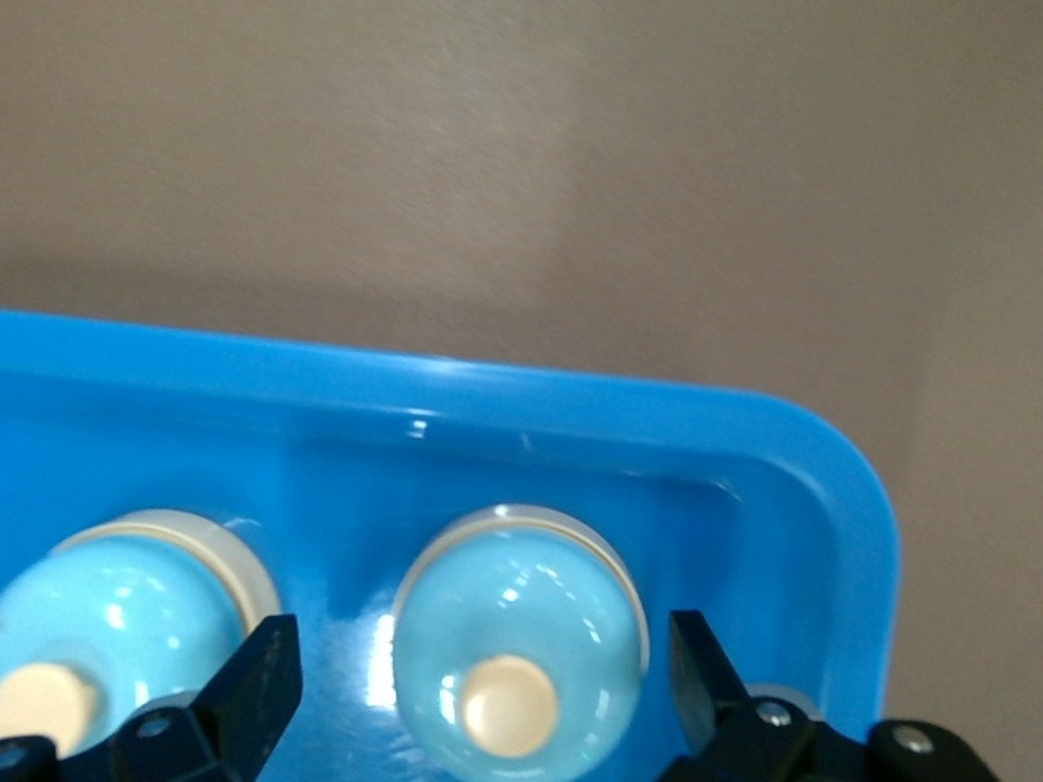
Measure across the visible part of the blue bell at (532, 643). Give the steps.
Actual size ~ 5.6 cm
Edge pixels: (393, 643), (647, 643)
Size in the image = 647 - 393 = 254 px
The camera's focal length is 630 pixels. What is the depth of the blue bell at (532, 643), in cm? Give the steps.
Depth = focal length * actual size / size in the image = 630 * 5.6 / 254 = 13.9 cm
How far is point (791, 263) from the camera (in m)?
0.168
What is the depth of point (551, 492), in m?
0.166
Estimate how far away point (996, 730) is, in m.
0.172
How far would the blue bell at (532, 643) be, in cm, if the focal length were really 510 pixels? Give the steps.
Depth = focal length * actual size / size in the image = 510 * 5.6 / 254 = 11.2 cm
